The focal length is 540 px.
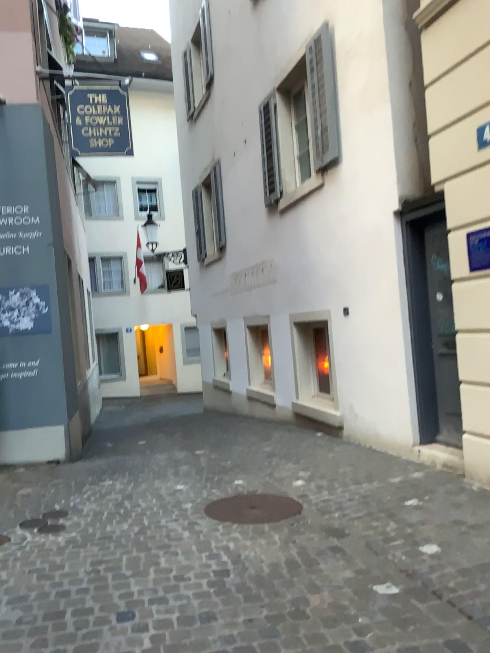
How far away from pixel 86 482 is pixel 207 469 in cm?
106

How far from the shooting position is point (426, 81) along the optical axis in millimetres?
4180

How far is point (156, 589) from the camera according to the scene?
102 inches

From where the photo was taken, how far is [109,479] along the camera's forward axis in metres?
4.68

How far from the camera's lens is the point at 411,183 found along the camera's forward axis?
452 cm

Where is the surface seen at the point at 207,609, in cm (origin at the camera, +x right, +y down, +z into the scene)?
(-16, 129, 240)

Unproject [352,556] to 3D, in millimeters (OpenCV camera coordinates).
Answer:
(580, 1269, 2896)

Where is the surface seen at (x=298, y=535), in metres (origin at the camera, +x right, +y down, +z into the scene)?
(0.33, 1.29, 3.22)

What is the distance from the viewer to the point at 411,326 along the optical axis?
15.6 feet

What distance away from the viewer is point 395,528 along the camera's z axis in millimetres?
3213

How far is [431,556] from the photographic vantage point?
2822 mm

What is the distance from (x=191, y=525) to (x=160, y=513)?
0.36 m

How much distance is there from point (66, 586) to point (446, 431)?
128 inches

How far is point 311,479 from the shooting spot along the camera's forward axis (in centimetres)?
444

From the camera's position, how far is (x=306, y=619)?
2295 mm

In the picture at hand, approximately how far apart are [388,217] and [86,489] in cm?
346

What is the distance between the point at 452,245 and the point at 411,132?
3.51ft

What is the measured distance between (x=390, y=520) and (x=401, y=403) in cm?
165
